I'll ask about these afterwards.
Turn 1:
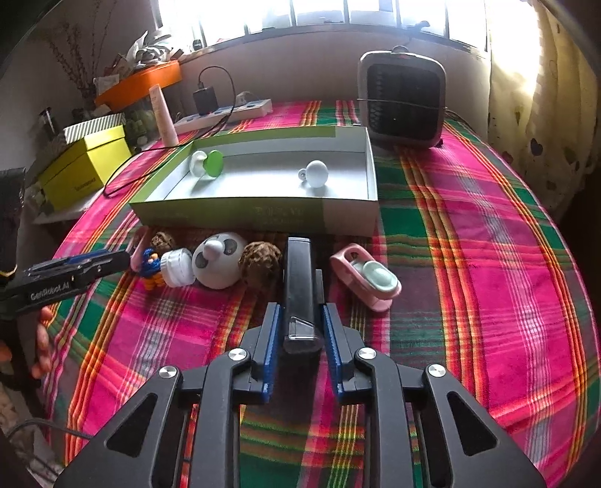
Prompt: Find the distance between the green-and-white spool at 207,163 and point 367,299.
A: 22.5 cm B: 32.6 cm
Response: A

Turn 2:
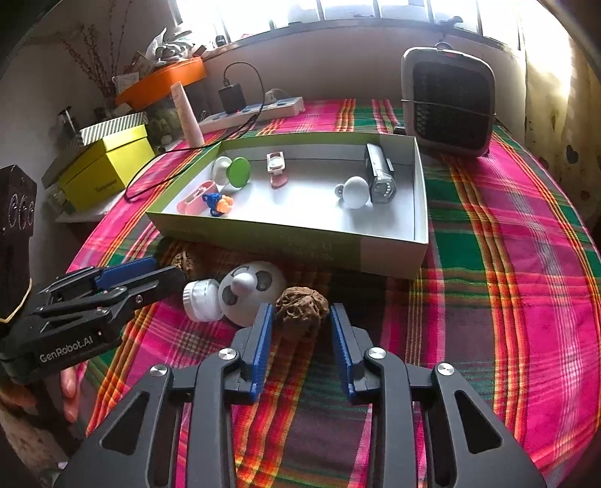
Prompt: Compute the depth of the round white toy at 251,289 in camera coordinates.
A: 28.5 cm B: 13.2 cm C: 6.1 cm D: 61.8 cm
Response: B

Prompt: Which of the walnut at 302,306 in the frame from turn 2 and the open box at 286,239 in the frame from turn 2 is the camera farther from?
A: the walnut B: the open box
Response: B

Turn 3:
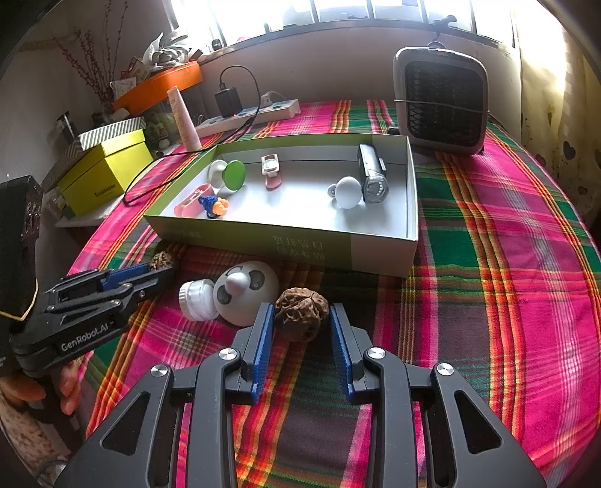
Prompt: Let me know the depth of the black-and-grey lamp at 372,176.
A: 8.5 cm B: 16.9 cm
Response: B

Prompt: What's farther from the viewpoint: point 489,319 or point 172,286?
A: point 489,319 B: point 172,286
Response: B

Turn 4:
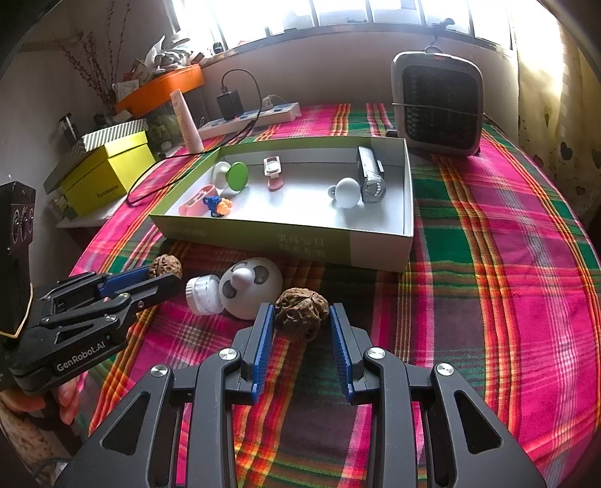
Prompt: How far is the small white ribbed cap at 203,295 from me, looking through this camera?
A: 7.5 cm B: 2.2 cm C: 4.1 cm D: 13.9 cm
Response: D

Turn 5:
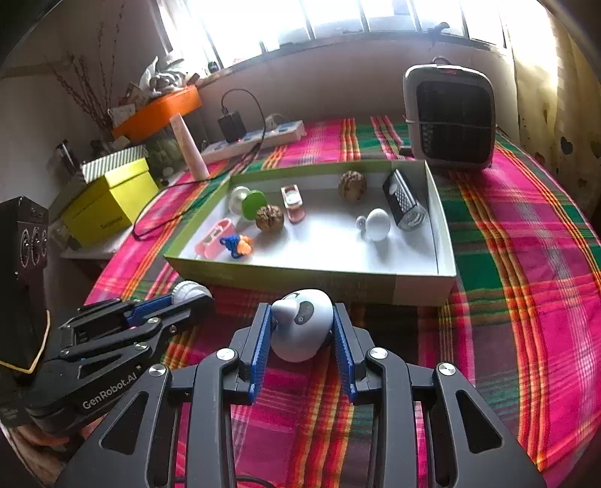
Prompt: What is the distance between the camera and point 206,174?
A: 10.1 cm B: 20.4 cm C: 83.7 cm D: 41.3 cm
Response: D

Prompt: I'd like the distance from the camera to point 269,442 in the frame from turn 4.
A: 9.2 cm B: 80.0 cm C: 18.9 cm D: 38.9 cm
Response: A

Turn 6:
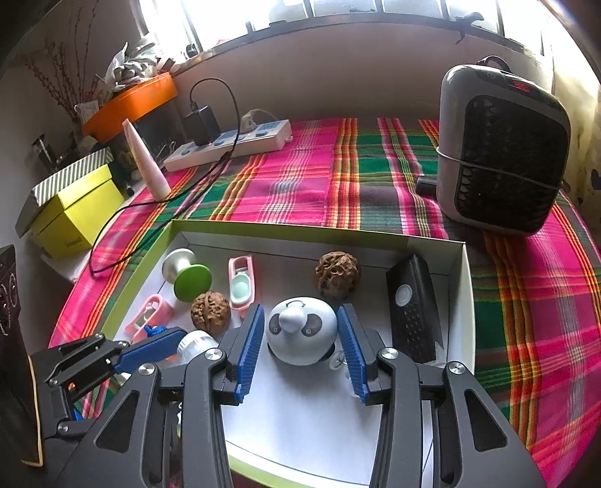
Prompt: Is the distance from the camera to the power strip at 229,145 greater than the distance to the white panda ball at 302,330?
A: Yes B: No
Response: A

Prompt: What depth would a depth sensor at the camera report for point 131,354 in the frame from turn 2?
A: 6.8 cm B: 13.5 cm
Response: B

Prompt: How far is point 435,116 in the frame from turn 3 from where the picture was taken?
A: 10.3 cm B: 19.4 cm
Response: B

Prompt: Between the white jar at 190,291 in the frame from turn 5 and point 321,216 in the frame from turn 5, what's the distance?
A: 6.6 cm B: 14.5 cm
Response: B

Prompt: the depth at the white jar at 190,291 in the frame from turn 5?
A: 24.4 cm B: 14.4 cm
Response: B

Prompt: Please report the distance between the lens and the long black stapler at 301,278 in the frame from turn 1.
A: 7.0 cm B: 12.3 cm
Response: B

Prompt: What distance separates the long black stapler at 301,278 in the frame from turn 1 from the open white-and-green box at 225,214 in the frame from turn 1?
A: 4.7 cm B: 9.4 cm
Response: B

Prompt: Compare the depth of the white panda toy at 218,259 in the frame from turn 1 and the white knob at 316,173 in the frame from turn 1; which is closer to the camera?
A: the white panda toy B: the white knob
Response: A

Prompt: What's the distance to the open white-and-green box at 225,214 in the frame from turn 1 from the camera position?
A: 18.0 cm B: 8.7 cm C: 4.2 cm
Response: A

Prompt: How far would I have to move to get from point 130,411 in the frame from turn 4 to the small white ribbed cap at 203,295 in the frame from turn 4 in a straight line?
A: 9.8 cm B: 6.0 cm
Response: A

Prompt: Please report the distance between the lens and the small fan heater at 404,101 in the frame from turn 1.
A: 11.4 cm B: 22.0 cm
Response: B

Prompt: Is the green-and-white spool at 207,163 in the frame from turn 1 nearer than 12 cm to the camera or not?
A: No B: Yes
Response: A

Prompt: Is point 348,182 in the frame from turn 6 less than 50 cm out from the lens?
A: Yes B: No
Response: A

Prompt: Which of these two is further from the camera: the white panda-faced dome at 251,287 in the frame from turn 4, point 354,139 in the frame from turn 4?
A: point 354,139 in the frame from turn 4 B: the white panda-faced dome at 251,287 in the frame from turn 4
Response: A

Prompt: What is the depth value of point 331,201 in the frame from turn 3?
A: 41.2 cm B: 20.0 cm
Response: B

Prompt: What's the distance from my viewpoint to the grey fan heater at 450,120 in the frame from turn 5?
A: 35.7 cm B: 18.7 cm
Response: B

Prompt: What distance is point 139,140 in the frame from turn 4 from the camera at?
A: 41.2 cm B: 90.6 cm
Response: A

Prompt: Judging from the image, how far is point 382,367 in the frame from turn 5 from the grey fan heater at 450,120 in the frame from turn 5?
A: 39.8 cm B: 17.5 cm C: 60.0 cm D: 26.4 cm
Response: D

